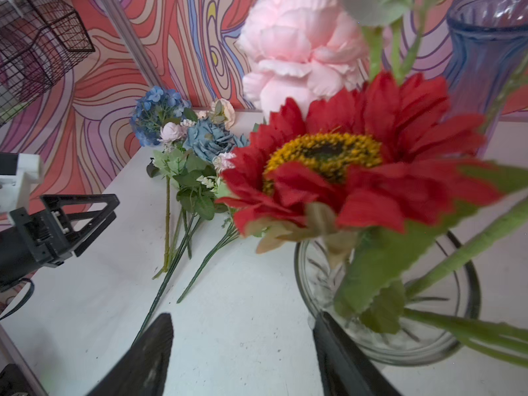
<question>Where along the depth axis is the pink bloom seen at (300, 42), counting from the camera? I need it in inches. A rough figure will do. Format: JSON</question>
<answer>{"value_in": 4}</answer>
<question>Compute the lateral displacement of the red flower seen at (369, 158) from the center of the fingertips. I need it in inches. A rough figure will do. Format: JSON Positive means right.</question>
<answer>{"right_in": 2}</answer>
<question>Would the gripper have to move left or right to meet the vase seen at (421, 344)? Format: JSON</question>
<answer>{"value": "right"}</answer>
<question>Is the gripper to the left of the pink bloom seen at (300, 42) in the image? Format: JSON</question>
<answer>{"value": true}</answer>
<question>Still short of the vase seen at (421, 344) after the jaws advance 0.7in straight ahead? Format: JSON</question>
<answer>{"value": false}</answer>
